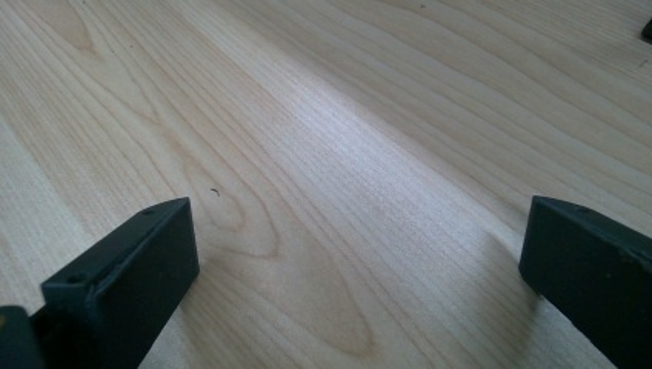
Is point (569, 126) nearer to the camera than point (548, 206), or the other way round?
Point (548, 206).
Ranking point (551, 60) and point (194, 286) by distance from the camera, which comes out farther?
Point (551, 60).
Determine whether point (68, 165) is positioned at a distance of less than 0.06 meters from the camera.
No.
